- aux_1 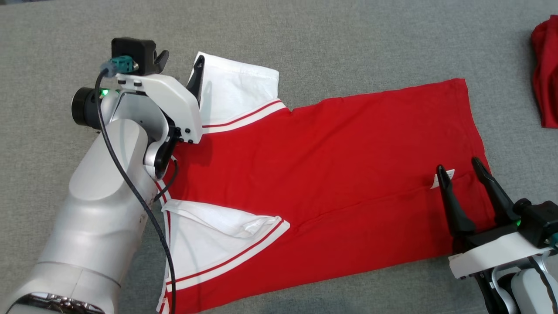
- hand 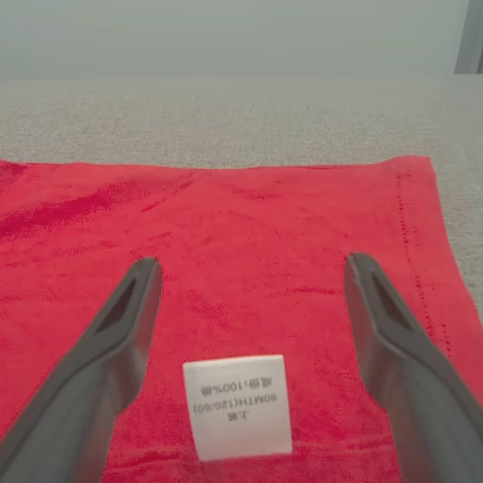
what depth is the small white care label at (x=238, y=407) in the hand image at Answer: About 0.116 m.
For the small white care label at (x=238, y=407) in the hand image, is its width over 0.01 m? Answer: Yes.
